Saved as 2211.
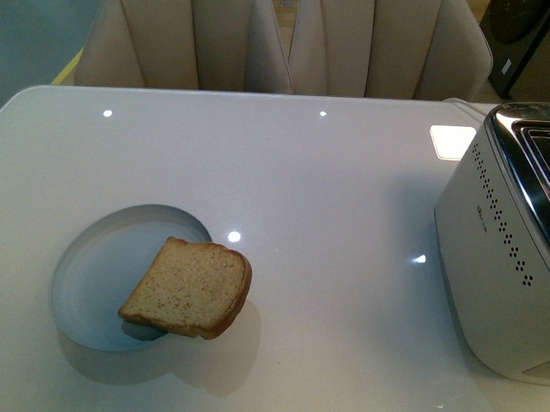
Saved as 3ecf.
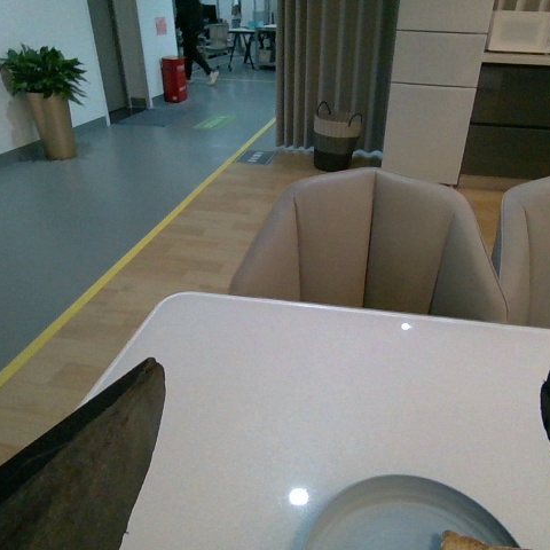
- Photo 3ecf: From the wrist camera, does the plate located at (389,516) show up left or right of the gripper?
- right
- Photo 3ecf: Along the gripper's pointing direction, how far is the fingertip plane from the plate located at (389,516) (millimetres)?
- about 192 mm
